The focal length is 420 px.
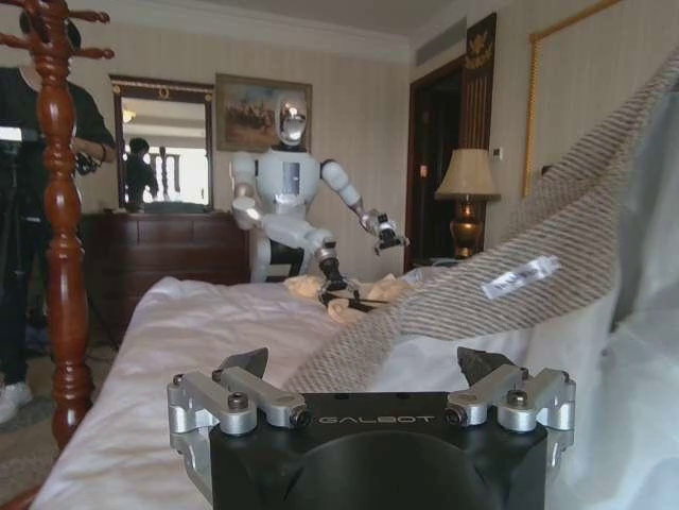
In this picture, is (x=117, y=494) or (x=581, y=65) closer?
(x=117, y=494)

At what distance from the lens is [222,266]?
315.3 cm

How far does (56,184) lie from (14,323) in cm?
117.2

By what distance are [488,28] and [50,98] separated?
9.215 ft

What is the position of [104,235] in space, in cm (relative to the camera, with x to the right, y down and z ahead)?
(-164.2, -17.6, 286.4)

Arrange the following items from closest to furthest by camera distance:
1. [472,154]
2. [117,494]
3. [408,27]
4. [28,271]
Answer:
[117,494] → [28,271] → [472,154] → [408,27]

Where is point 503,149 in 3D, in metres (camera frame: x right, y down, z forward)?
(1.084, -0.751, 2.806)

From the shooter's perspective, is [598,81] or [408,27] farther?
[408,27]

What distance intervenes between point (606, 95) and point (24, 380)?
3214mm

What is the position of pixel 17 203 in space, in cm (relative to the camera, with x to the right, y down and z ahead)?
(-136.1, -24.0, 173.2)

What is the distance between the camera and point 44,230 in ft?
6.042

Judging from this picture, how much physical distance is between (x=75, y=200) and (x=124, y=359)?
0.504m

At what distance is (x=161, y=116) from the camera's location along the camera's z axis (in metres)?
3.245

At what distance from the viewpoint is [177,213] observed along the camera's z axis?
10.633ft

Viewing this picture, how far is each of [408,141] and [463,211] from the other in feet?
4.691

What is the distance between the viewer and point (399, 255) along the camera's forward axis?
163.90 inches

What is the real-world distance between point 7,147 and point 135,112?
5.467ft

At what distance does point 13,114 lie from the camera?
1702 mm

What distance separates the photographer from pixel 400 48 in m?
3.893

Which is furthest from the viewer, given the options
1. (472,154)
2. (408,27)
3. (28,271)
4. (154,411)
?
(408,27)

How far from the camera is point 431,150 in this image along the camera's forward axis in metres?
3.970

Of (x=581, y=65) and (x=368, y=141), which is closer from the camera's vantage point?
(x=581, y=65)

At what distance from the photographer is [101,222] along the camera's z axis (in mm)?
2849
